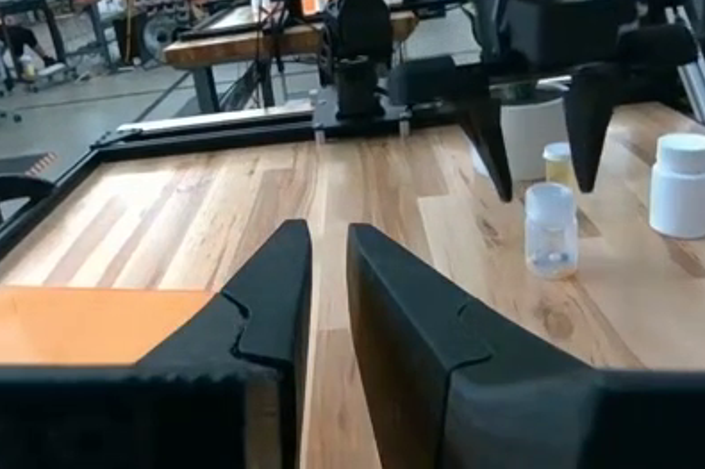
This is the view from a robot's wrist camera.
Q: If the small whitish pill bottle at x=552, y=207 were knocked straight sideways toward the farther of the photo's left and right edges, which edge would it head for, left or right?
A: left
Q: If the photo is flipped horizontally, on which side of the white cap at x=688, y=150 would the small whitish pill bottle at x=552, y=207 appear: right or left?
A: right
